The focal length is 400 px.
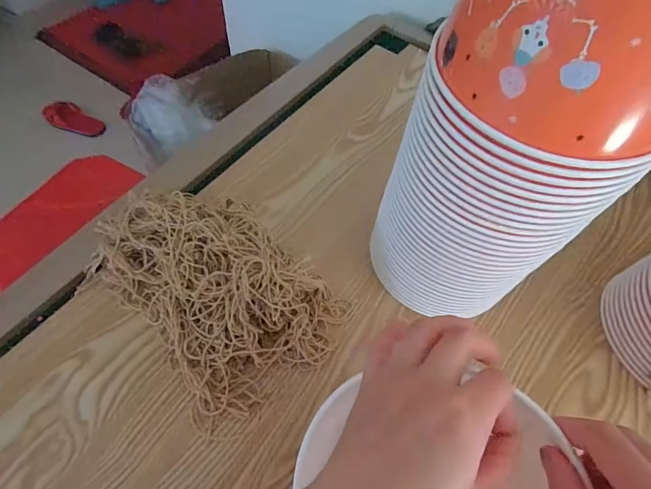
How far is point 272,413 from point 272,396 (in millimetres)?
15

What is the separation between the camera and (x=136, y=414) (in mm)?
368

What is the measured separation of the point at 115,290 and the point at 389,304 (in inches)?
11.39

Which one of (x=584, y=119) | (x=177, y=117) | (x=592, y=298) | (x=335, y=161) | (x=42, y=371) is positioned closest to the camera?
(x=584, y=119)

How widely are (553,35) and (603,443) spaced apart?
19.6 cm

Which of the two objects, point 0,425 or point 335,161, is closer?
point 0,425

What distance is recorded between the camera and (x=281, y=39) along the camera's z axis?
108.8cm

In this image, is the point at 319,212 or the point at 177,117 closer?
the point at 319,212

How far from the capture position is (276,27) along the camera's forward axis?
1.07 m

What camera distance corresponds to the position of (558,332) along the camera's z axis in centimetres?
43.3

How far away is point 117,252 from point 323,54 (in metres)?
0.48

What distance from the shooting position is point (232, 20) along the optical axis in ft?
3.36

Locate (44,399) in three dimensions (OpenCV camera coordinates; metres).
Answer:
(-0.259, 0.143, 0.370)

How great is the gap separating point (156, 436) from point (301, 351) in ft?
0.49

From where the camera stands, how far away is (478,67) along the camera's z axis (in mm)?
222

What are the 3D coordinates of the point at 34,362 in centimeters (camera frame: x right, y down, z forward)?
(-28.0, 11.3, 38.8)

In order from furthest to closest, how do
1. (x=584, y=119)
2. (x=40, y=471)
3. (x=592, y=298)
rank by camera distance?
(x=592, y=298), (x=40, y=471), (x=584, y=119)

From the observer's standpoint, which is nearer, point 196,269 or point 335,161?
point 196,269

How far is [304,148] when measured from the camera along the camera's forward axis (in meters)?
0.55

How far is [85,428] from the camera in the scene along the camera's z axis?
36.0cm

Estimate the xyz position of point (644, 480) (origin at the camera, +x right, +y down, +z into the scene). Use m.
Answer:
(0.141, 0.104, 0.177)

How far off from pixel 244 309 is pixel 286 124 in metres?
0.31

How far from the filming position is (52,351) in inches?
15.45
